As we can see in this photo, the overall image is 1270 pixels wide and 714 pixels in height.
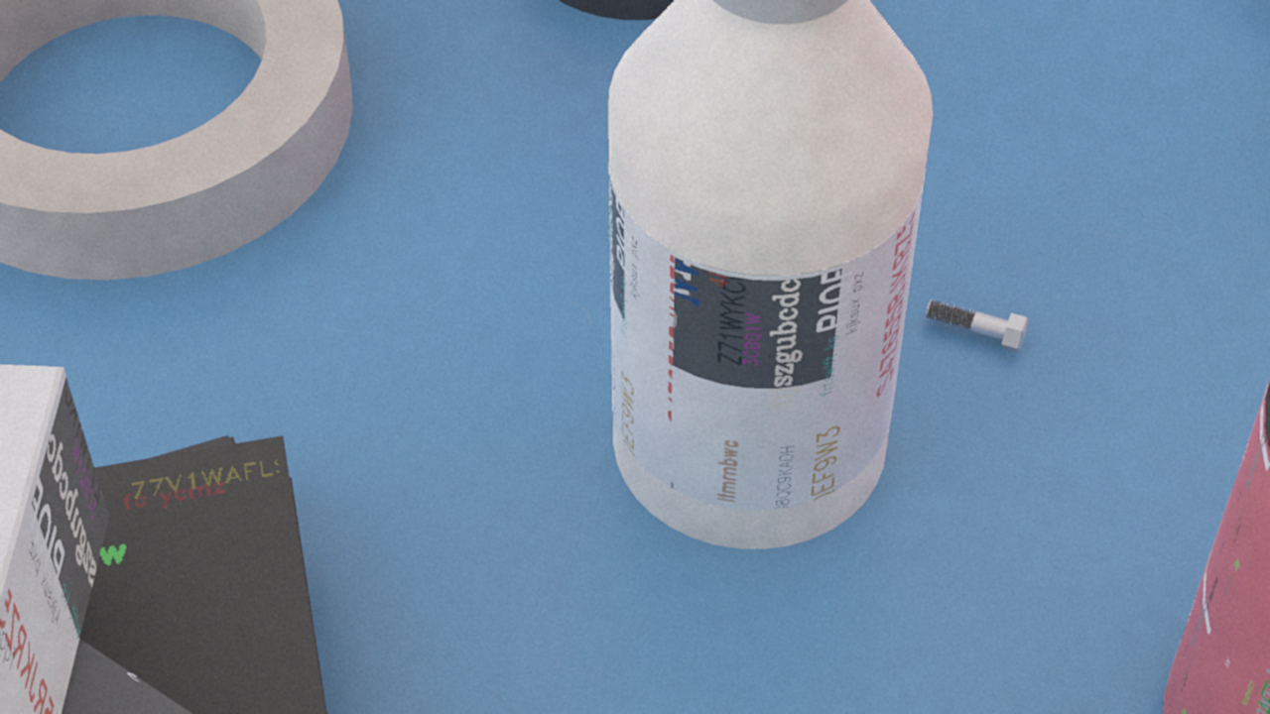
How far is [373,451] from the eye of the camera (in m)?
0.53

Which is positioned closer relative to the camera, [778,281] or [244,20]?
[778,281]

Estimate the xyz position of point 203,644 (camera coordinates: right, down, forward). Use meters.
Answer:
(-0.085, 0.057, 0.453)

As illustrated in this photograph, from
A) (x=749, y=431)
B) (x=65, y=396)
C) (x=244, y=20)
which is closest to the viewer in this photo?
(x=65, y=396)

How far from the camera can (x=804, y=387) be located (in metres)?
0.47

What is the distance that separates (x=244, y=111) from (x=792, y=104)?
0.19 metres

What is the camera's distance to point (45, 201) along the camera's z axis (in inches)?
21.44

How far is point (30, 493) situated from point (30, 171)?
0.17 meters

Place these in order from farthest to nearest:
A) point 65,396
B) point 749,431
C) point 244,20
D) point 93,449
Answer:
point 244,20, point 93,449, point 749,431, point 65,396

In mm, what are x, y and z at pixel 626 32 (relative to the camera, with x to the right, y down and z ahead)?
(-2, -87, 617)

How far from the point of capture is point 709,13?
421 mm

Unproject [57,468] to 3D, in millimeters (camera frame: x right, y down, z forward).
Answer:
(-104, 20, 413)

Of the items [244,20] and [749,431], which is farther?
[244,20]

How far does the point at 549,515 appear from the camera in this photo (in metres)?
0.52

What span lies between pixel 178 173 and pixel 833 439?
176 mm

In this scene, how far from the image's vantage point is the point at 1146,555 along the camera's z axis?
0.51 m

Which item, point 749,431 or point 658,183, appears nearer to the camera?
point 658,183

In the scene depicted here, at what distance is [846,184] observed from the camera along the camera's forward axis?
1.403 feet

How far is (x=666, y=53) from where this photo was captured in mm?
431

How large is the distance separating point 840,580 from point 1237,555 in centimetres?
11.0

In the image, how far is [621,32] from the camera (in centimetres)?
61.7

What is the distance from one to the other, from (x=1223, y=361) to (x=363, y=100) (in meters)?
0.23

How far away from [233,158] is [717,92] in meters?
0.17
